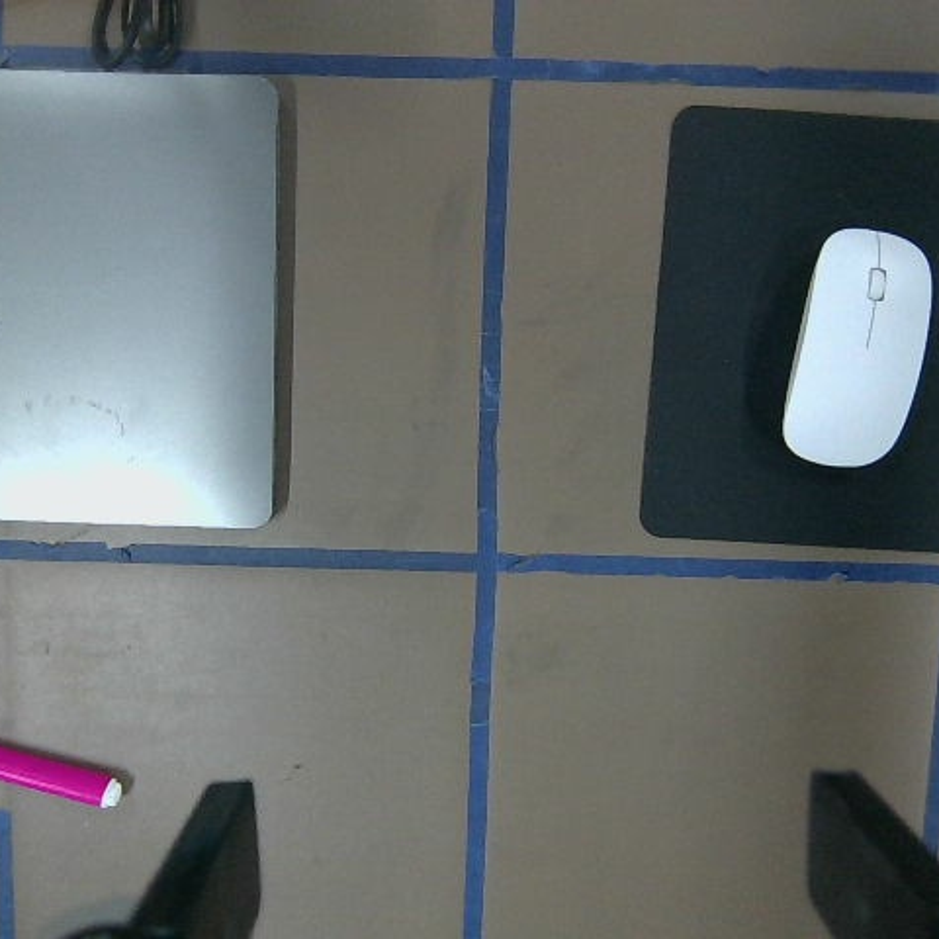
> How far do I need to slide sideways to line up with the mouse at x=871, y=292?
right by 179mm
> how far forward must the claw go to be level with the mouse at x=871, y=292
272mm
> Based on the wrist camera, what up or down move of the end effector aligns it with the mouse at x=871, y=292?
up by 116mm
